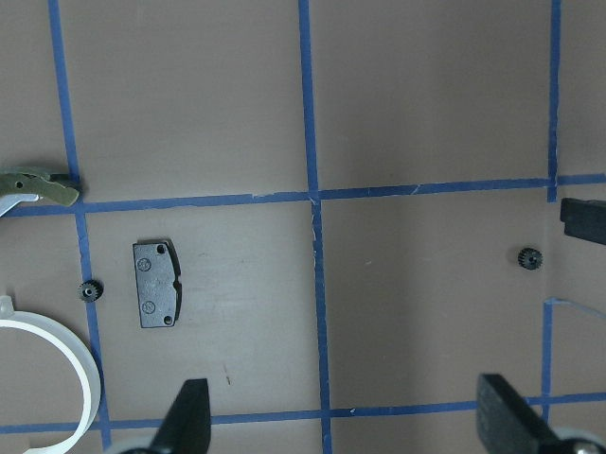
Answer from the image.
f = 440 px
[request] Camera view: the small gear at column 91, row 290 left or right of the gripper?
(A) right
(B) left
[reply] B
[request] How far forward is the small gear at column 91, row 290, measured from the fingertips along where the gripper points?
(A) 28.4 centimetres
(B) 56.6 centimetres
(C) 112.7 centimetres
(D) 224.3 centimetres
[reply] A
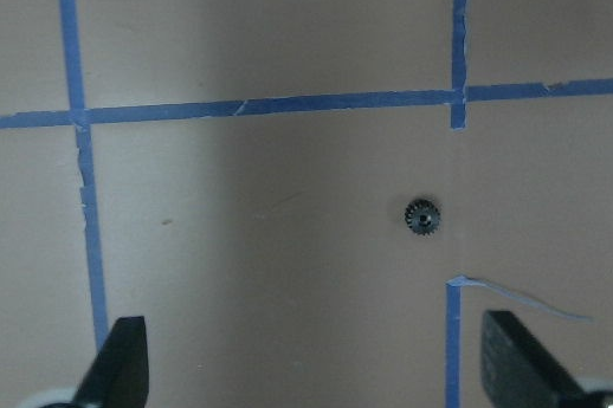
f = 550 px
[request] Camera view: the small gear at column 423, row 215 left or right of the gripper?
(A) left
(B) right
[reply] B
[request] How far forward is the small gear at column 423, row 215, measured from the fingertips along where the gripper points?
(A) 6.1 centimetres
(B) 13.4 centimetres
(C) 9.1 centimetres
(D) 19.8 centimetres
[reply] D
